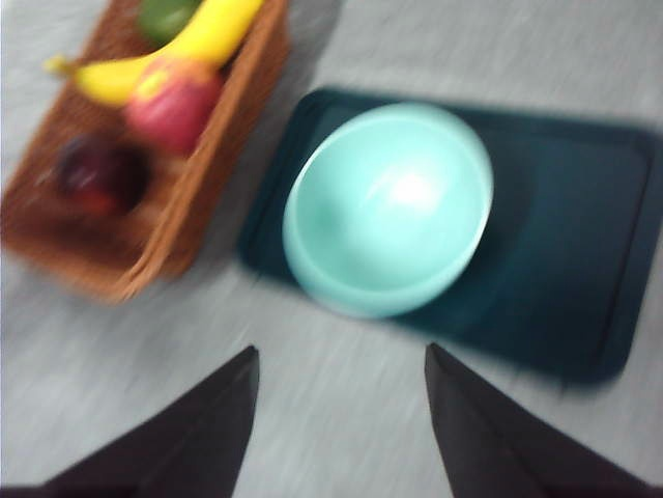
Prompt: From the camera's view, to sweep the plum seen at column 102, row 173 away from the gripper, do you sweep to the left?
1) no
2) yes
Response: 2) yes

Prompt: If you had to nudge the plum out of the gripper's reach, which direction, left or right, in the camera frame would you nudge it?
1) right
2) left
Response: 2) left

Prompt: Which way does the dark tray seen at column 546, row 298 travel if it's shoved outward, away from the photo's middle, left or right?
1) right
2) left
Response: 1) right

